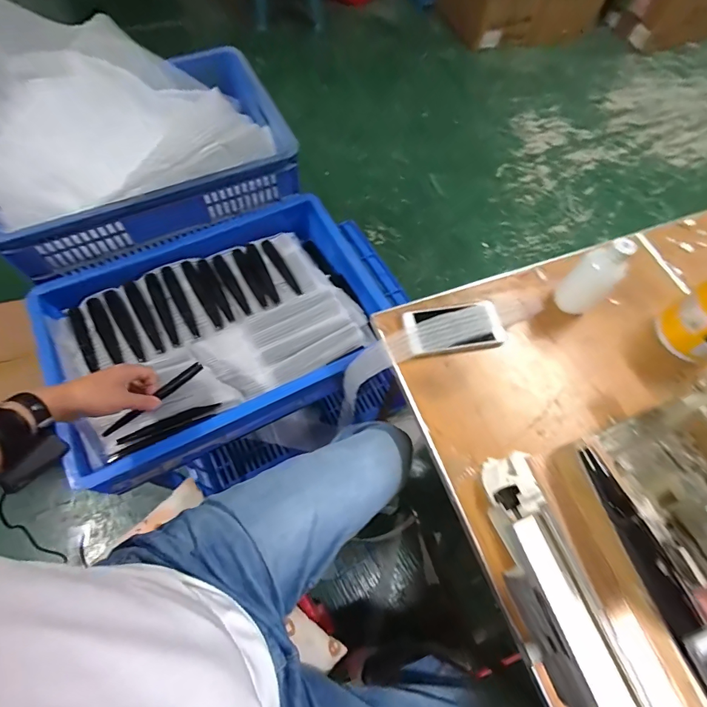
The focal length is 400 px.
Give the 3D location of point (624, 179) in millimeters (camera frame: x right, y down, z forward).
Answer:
(1226, -787, 1813)

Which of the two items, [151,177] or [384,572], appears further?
[384,572]

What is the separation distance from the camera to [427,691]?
0.550 m

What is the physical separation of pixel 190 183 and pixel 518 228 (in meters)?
1.351

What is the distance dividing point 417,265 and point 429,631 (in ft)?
3.892

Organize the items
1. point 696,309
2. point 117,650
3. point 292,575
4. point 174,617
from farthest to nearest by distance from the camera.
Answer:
point 696,309, point 292,575, point 174,617, point 117,650

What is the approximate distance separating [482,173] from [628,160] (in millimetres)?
720

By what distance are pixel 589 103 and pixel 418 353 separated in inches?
92.39

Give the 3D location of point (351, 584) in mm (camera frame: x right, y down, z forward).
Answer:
(-6, 621, 1077)

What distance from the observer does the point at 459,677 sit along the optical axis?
1.939ft

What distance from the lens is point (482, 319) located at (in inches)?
24.93

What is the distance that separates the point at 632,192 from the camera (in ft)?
5.853

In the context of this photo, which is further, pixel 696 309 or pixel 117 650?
pixel 696 309

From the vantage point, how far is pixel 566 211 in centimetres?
168.3

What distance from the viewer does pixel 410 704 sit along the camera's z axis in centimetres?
52.8

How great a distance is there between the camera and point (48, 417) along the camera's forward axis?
49.9 centimetres

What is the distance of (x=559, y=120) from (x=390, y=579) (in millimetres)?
2226

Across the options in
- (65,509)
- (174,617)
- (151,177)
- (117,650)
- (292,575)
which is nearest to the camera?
(117,650)

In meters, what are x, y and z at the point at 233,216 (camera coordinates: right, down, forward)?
(-0.263, -0.299, 0.875)

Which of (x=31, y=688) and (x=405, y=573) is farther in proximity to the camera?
(x=405, y=573)

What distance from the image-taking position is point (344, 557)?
1.105m

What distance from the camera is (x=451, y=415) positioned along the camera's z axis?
59.6cm

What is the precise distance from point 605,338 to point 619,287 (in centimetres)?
15.5
